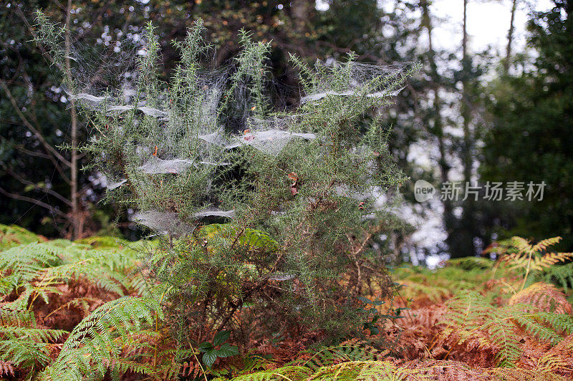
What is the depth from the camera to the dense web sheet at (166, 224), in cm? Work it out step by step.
Edge pixels: (132, 218), (193, 227)
Physical size across the view ~ 25.1 cm
Size in pixels = sqrt((193 - 132)**2 + (227 - 218)**2) = 62 px
Focal length ~ 380 px
Depth = focal length * physical size / size in pixels = 380 * 25.1 / 62 = 153.8 cm
